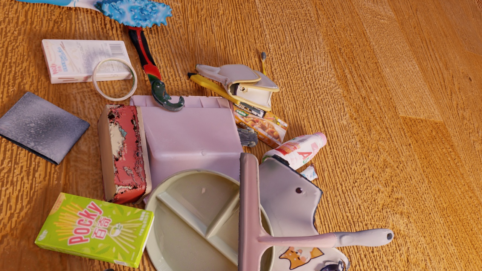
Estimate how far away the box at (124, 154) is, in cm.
60.3
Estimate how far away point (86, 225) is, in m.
0.526
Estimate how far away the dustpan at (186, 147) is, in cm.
69.5
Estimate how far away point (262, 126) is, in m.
0.823
